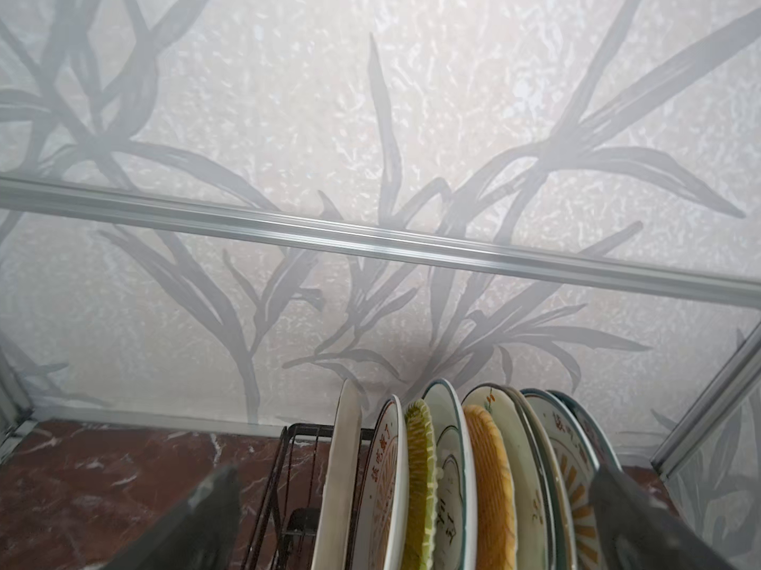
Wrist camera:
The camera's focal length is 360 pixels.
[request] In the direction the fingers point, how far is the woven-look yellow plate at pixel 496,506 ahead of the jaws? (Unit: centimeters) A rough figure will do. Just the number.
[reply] 9
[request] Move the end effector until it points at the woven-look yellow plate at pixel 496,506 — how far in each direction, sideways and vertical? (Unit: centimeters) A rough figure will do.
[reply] right: 5, then down: 15
